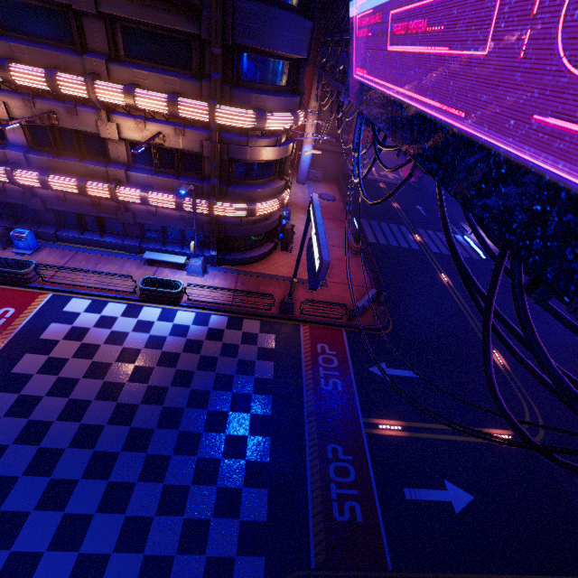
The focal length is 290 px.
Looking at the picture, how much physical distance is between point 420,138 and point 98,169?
16549mm

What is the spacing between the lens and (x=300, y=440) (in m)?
12.0

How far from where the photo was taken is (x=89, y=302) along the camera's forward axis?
15.5 metres

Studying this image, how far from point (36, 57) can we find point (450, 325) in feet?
85.4

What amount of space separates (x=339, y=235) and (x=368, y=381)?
48.2 ft

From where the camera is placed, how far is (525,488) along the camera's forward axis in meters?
12.2

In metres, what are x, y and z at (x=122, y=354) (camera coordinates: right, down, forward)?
(-7.79, 3.06, 13.51)

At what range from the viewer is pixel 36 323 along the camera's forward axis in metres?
13.9

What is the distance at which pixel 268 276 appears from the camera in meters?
19.5

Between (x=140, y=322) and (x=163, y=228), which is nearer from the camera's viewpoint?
(x=140, y=322)

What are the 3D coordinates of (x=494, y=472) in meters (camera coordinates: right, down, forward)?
(8.83, 7.90, 12.42)

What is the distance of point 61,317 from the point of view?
569 inches

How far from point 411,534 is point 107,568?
976 cm

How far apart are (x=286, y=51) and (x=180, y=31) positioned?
459 centimetres

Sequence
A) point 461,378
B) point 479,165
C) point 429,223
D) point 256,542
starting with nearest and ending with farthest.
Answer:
point 479,165
point 256,542
point 461,378
point 429,223

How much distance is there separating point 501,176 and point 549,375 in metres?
2.30

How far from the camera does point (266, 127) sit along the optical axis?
1438 cm

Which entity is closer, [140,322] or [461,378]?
[140,322]

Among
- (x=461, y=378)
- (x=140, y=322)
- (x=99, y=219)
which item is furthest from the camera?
(x=99, y=219)

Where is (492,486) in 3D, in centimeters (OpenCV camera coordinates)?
(845, 818, 1198)

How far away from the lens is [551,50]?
262cm

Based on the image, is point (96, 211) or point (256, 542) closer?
point (256, 542)

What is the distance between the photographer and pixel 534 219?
119 inches
